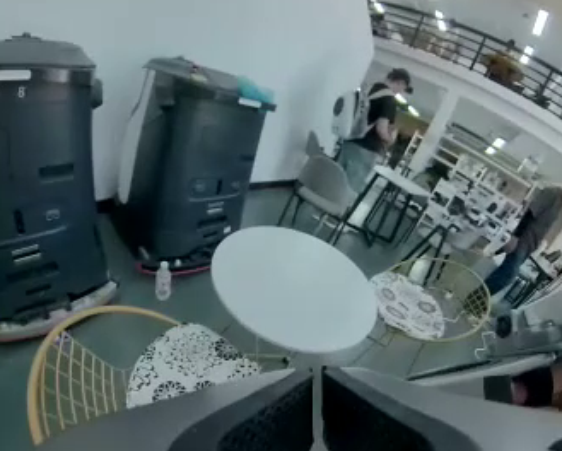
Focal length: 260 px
The surface at (236, 77) vs the surface at (385, 98): is the first one farther from the camera? Answer yes or no.
Answer: No.
If you measured straight from the surface at (376, 450) to the surface at (240, 356) with a ruler, what would you get?
Answer: 67.2 cm
Compare the depth of the surface at (130, 446) and the surface at (240, 356). Which is farther?
Answer: The surface at (240, 356) is the farther one.
